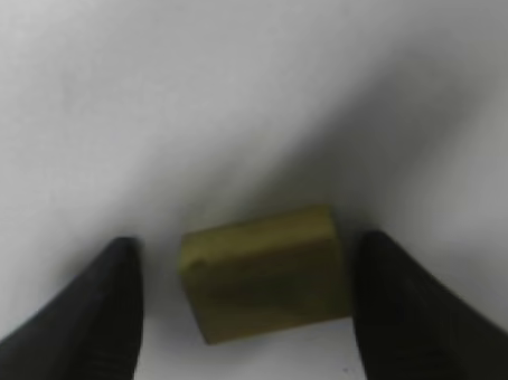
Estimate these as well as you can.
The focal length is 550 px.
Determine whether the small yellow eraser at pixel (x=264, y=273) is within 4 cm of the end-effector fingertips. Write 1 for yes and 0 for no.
1

